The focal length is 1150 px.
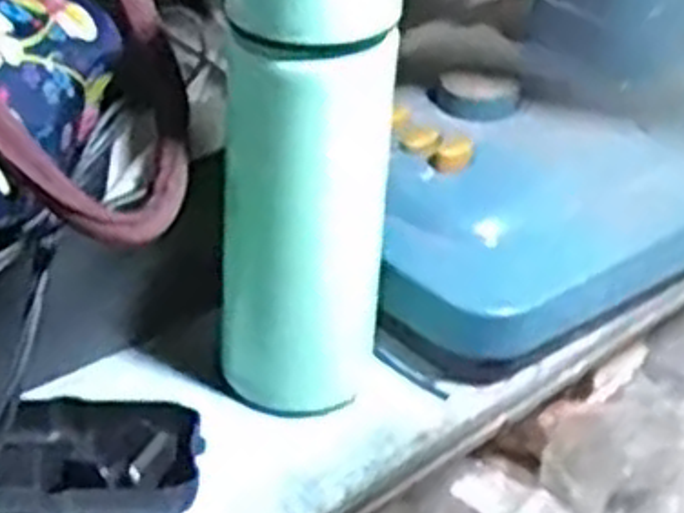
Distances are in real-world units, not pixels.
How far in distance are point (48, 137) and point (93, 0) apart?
78 mm

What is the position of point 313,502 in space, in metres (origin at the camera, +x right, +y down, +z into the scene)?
(-0.011, 0.099, 0.461)

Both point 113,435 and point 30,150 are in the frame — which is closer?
point 30,150

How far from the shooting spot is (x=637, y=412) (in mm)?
639

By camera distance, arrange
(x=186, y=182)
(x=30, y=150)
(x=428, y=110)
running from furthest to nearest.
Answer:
(x=428, y=110) → (x=186, y=182) → (x=30, y=150)

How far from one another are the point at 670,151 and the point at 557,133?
0.054m

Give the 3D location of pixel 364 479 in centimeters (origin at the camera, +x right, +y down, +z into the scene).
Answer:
(0.9, 9.0, 46.8)

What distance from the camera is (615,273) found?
53.3 centimetres

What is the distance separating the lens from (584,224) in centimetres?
54.2

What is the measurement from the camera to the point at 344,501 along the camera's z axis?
0.462 meters

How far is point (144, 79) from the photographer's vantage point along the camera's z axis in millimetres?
460

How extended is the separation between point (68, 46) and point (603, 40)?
0.309 m

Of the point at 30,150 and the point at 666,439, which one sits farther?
the point at 666,439

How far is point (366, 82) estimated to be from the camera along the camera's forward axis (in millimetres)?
431

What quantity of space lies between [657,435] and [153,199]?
13.04 inches

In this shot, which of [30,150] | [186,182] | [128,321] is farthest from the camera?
[128,321]

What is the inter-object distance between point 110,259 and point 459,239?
16.5 cm

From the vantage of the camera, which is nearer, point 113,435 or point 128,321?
point 113,435

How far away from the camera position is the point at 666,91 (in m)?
0.623

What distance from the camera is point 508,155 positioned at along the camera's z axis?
22.10 inches

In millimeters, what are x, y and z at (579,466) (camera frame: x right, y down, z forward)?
(124, 112, 628)

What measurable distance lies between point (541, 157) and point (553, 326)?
0.284ft

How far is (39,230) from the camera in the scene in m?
0.414
